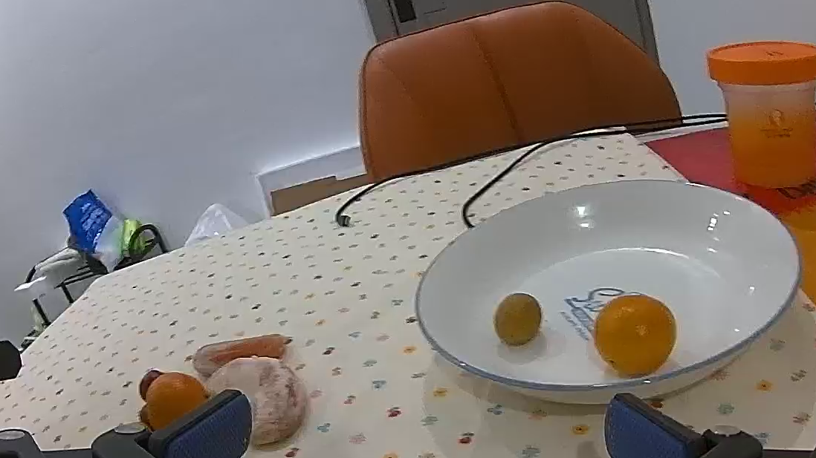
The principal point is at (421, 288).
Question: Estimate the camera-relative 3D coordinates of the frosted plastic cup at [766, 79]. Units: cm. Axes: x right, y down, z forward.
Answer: (25.4, -13.9, 34.3)

